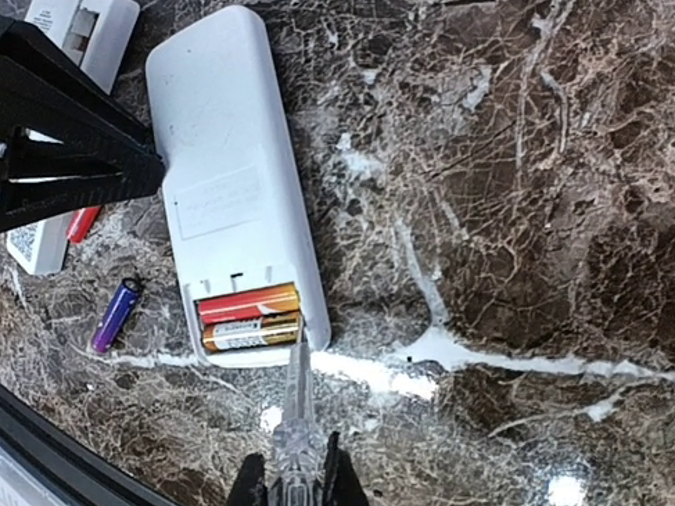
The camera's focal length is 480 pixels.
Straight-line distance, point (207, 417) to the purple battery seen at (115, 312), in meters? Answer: 0.063 m.
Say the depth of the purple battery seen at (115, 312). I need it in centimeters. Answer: 19.9 cm.
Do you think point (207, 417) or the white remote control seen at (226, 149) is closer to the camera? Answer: The white remote control seen at (226, 149).
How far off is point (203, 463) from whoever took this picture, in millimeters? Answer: 194 mm.
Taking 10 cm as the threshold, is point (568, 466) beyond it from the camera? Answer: Yes.
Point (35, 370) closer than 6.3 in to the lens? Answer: No.
